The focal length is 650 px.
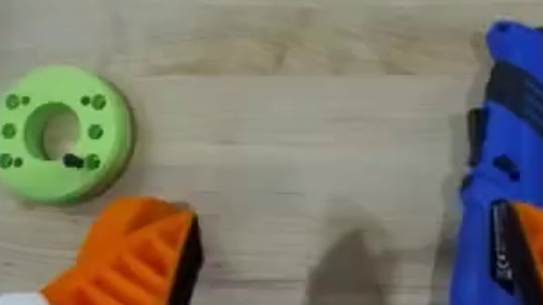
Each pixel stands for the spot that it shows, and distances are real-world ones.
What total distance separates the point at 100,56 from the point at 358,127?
0.179 meters

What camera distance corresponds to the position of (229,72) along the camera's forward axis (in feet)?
1.422

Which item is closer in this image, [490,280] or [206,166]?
[490,280]

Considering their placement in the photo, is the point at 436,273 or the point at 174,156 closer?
the point at 436,273

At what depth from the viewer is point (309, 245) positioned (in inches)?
15.79

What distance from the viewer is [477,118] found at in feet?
1.217

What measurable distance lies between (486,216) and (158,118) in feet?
0.717

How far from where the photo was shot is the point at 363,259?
393mm

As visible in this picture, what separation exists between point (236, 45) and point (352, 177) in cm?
11.7

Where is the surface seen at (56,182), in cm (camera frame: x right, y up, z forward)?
(-13.1, -1.9, 41.8)

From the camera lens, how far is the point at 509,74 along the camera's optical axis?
36.4 centimetres

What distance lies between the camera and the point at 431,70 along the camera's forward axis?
0.408 meters

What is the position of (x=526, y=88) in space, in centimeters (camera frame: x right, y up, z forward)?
(14.4, 3.7, 35.9)

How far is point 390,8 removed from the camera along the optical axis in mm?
421

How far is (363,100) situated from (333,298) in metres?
0.126

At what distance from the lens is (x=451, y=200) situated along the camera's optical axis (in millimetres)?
389

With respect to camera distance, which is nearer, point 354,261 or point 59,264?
point 354,261
